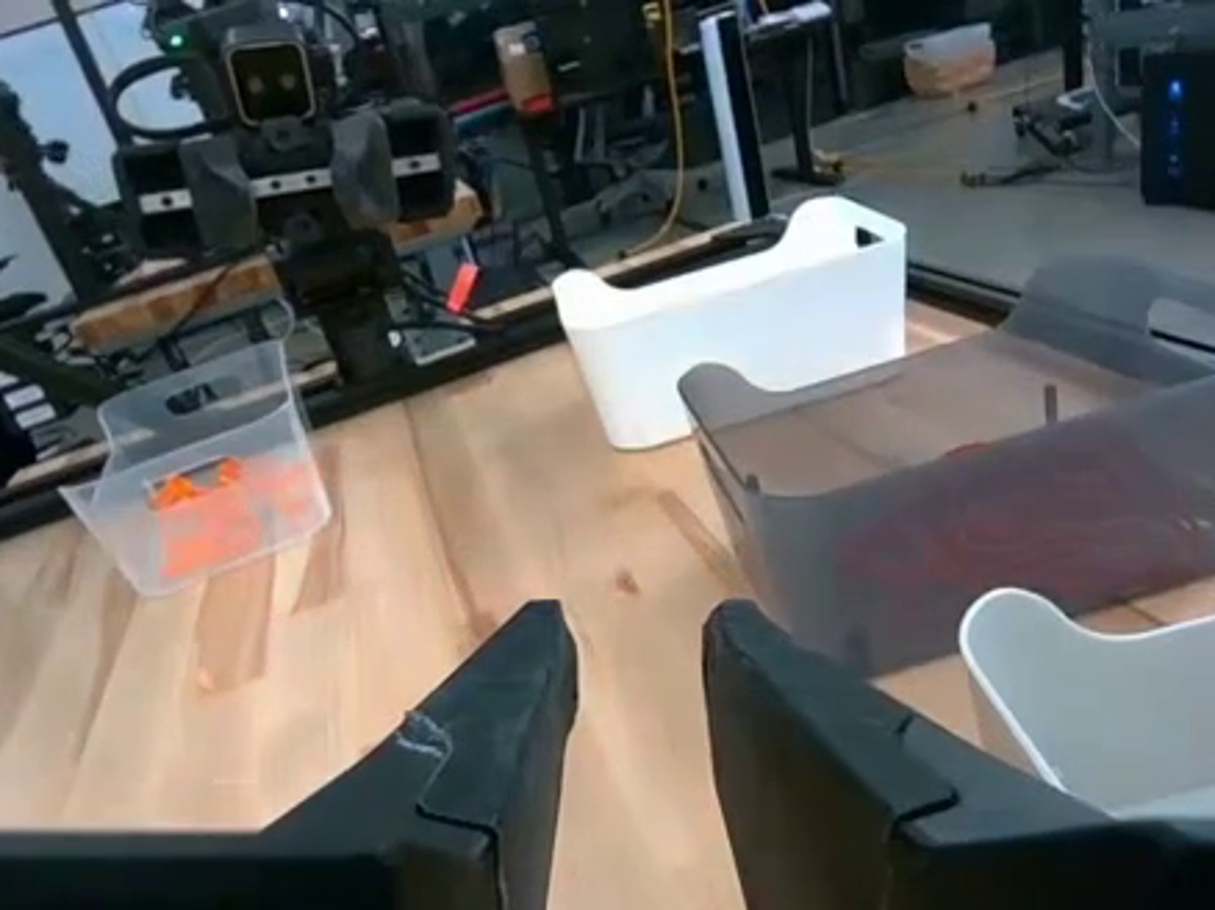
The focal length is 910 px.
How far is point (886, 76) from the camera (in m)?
4.765
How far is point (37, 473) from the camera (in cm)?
77.5
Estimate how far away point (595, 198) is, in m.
4.393
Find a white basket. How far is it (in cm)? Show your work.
Position in the image: (786, 314)
Endpoints: (580, 368), (902, 272)
Size in pixels = √((902 - 580)² + (368 - 272)²) = 336 px
Actual size ≈ 17.9 cm
Depth = focal length · actual size / size in pixels = 910 · 17.9 / 336 = 48.5 cm
